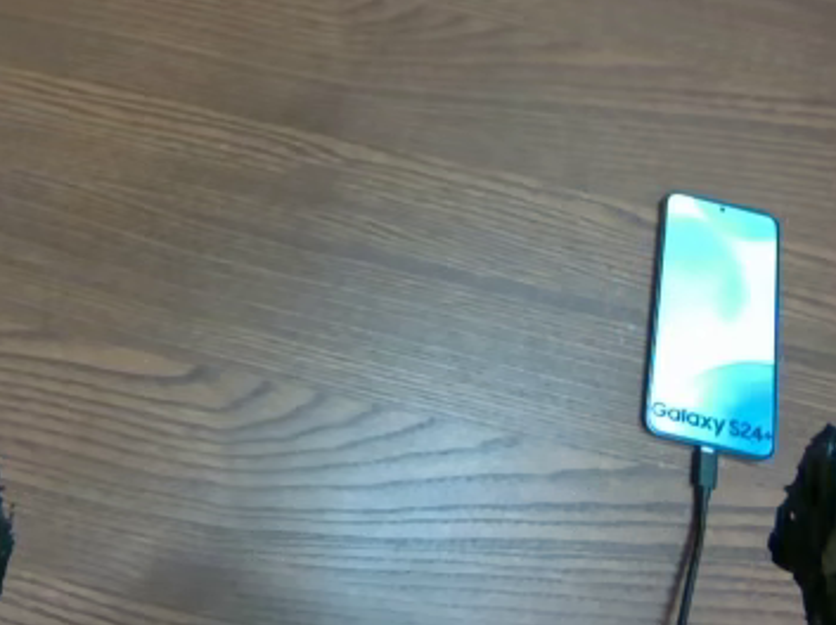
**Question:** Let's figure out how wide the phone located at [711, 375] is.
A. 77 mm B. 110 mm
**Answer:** A

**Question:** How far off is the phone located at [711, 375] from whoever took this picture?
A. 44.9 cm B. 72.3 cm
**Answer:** A

